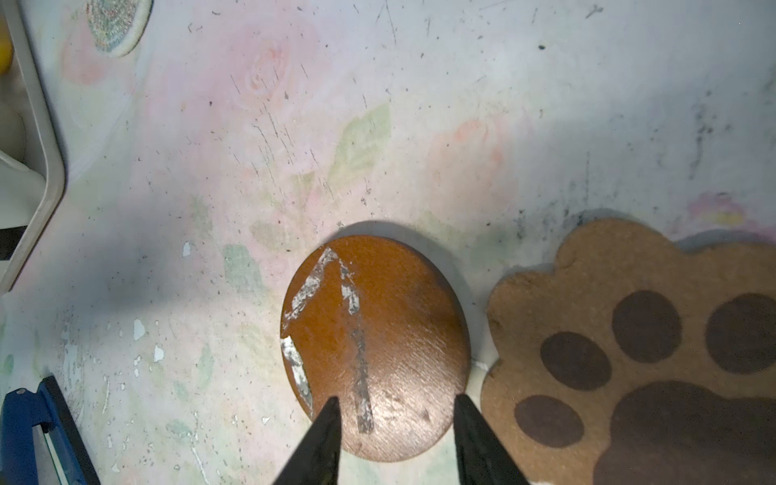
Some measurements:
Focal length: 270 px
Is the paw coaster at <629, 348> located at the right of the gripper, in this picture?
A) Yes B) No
A) Yes
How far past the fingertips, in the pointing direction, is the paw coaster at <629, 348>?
0.014 m
